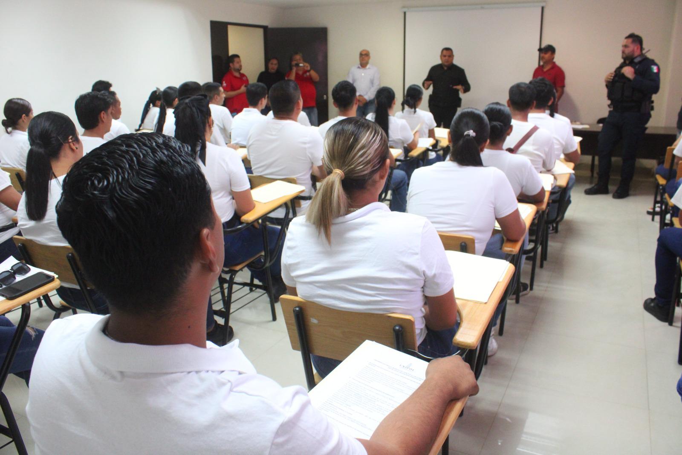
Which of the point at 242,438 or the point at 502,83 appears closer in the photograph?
the point at 242,438

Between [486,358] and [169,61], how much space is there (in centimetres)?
664

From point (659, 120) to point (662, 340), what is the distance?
558 centimetres

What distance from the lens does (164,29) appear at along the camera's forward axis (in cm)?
722

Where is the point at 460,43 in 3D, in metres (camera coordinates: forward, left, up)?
(8.25, -1.95, 3.00)

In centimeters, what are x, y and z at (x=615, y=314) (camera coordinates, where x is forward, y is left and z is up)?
(295, -160, -51)

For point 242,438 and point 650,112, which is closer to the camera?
point 242,438

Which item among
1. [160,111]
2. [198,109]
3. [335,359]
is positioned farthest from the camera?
[160,111]

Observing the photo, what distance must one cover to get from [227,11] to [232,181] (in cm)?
685

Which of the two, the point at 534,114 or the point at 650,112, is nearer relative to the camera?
the point at 534,114

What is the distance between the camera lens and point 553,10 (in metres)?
7.56

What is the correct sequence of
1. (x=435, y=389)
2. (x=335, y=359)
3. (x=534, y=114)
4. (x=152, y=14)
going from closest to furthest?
1. (x=435, y=389)
2. (x=335, y=359)
3. (x=534, y=114)
4. (x=152, y=14)

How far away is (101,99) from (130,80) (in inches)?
161

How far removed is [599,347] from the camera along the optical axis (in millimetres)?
2621

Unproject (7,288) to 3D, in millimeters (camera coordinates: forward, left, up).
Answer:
(1707, 1126, -207)

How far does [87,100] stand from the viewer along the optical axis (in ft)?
9.99

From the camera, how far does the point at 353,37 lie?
926 cm

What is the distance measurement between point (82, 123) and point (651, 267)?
3.95m

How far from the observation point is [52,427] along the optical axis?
0.66 metres

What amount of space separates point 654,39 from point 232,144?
6.05 metres

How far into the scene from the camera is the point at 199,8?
7816 mm

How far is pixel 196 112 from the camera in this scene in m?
2.54

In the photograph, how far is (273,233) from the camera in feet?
10.2
